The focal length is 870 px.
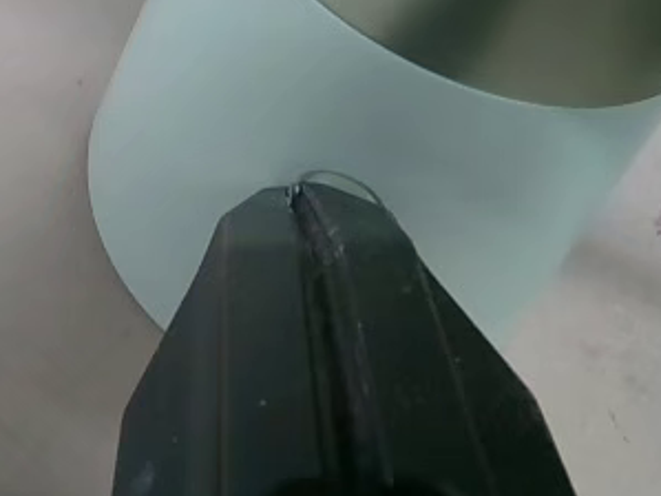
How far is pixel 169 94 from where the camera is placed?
0.361ft

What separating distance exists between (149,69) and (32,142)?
41 mm

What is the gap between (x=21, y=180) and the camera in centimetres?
14.0

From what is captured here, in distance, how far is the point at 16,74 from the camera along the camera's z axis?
0.15 m

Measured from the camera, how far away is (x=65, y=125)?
0.15 m

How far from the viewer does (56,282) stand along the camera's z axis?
13.3 cm

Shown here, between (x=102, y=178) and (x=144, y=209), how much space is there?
14 mm

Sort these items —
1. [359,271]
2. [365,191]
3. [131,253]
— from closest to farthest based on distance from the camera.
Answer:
[359,271] → [365,191] → [131,253]

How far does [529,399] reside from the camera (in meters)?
0.07

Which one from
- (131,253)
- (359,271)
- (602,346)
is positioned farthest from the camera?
(602,346)

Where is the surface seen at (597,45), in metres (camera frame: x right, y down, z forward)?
(0.027, -0.021, 0.090)

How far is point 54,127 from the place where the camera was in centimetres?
14.8

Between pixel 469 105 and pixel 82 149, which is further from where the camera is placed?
pixel 82 149

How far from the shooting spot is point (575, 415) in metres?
0.16

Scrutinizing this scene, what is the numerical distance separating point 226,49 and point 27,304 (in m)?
0.05

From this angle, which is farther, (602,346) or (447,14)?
(602,346)

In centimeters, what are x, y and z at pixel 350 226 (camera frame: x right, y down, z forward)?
(0.2, -0.2, 8.8)

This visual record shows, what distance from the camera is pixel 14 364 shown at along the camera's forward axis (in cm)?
12.4

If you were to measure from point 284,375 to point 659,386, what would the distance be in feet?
0.39

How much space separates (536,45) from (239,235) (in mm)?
36

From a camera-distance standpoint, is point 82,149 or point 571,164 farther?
point 82,149

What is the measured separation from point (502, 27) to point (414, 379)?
0.04 m

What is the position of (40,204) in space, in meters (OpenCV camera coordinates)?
(-0.047, -0.007, 0.139)
